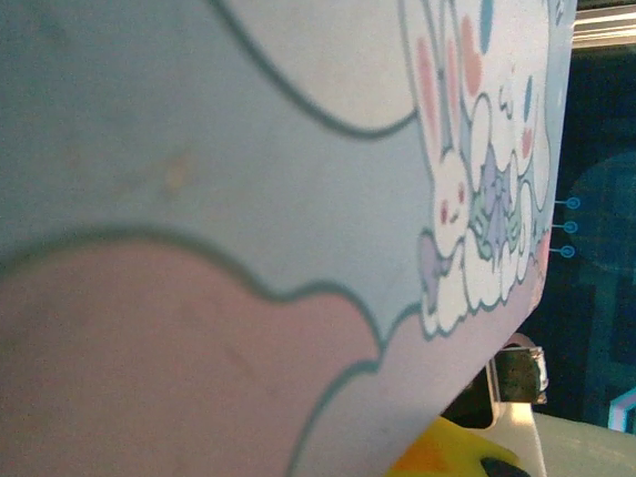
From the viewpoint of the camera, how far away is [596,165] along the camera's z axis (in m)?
0.639

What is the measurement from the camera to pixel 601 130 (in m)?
0.647

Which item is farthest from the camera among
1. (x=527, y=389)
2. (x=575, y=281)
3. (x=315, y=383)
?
(x=575, y=281)

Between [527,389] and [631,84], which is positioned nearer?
[527,389]

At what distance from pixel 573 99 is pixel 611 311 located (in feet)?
1.061

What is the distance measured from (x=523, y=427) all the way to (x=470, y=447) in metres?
0.149

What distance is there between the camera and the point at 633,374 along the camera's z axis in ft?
1.862

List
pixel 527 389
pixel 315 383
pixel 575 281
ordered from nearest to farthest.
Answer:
pixel 315 383, pixel 527 389, pixel 575 281

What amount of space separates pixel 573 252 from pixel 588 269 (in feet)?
0.099

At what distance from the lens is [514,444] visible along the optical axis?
18.6 centimetres

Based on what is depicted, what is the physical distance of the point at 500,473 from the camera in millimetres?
58

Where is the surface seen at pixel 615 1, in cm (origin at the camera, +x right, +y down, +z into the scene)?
(42.5, -33.8, 63.1)

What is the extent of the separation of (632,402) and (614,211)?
0.845 ft

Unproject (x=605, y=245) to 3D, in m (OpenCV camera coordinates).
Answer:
(0.404, 0.010, 0.612)

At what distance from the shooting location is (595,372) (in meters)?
0.585

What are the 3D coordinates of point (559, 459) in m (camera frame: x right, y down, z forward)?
(0.225, 0.206, 0.400)

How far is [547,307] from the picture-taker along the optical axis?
625mm

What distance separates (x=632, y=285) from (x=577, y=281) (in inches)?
2.49

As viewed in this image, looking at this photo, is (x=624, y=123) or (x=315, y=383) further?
(x=624, y=123)

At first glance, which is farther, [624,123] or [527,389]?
[624,123]

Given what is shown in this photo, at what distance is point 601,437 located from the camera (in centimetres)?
41.8

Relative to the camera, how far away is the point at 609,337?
1.926ft

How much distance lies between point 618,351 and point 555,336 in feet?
0.247
